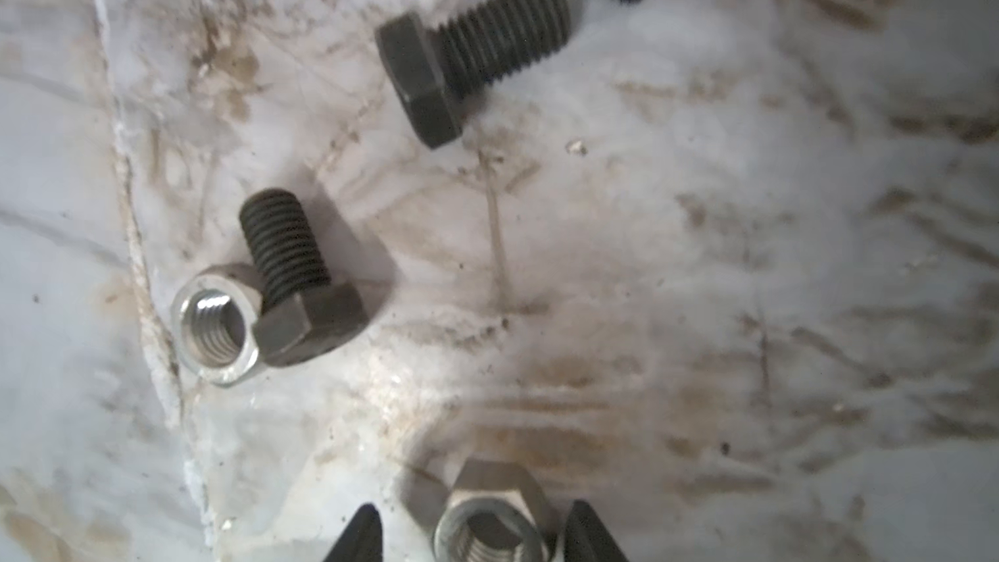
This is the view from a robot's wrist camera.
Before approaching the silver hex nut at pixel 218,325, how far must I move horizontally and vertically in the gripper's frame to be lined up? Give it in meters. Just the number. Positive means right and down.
(-0.06, -0.03)
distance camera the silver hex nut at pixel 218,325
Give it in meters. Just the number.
0.11
